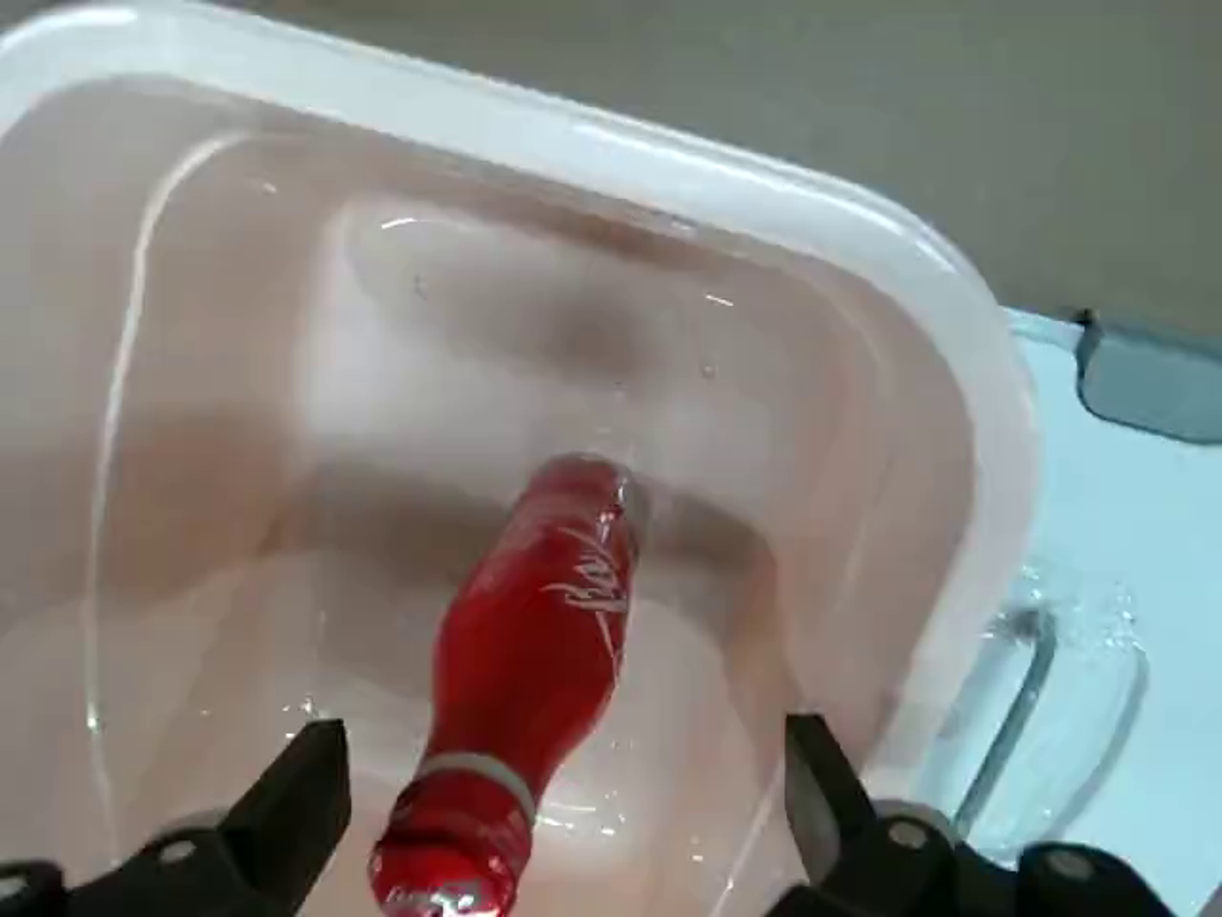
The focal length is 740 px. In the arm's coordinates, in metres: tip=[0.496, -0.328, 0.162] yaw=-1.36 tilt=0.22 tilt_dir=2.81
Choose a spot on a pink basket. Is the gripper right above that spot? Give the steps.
Pink basket: pixel (573, 127)
Where the gripper would land: (606, 595)
Offset right in the image: about 0.000 m
Offset up in the image: about 0.116 m
Image right, in the arm's axes = (cos(yaw), sin(yaw)) = (cos(-1.36), sin(-1.36)) = (0.209, -0.978)
Image up, in the arm's axes = (-sin(yaw), cos(yaw)) = (0.978, 0.209)
Move = offset right * image right + offset up * image up = 0.000 * (0.209, -0.978) + 0.116 * (0.978, 0.209) = (0.113, 0.024) m
New position = tip + move = (0.496, -0.328) + (0.113, 0.024) = (0.609, -0.304) m
Length of the move = sqrt(0.113^2 + 0.024^2) = 0.116 m
Lined up (within 0.02 m)? 0.116 >= 0.02, so no
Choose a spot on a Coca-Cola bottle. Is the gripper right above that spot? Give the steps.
Coca-Cola bottle: pixel (529, 631)
Where the gripper would land: (606, 595)
Offset right in the image: about -0.017 m
Offset up in the image: about 0.001 m
Image right, in the arm's axes = (cos(yaw), sin(yaw)) = (cos(-1.36), sin(-1.36)) = (0.209, -0.978)
Image up, in the arm's axes = (-sin(yaw), cos(yaw)) = (0.978, 0.209)
Move = offset right * image right + offset up * image up = -0.017 * (0.209, -0.978) + 0.001 * (0.978, 0.209) = (-0.003, 0.017) m
New position = tip + move = (0.496, -0.328) + (-0.003, 0.017) = (0.493, -0.311) m
Length of the move = sqrt((-0.003)^2 + 0.017^2) = 0.017 m
Lined up (within 0.02 m)? 0.017 < 0.02, so yes
